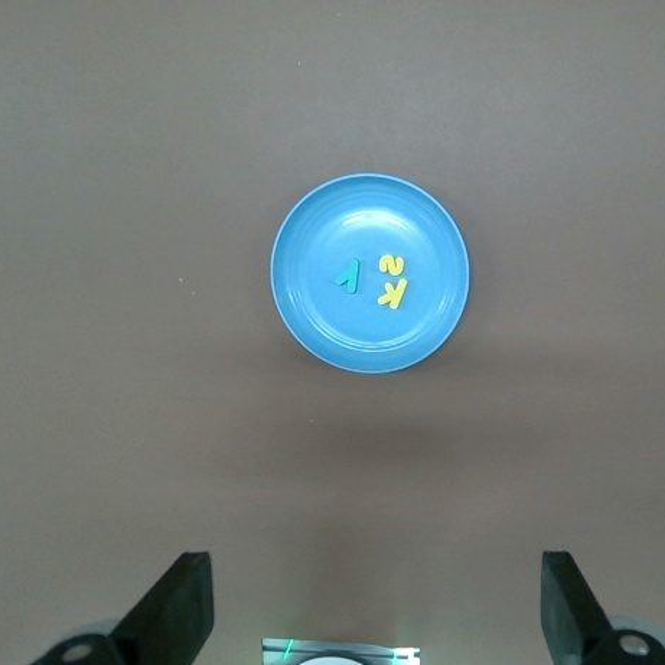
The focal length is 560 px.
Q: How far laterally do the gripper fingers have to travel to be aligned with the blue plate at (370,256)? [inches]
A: 1.4 to the left
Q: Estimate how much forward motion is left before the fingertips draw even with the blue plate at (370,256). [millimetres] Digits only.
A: 416
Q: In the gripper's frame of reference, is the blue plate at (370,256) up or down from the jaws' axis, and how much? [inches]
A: 4.9 up
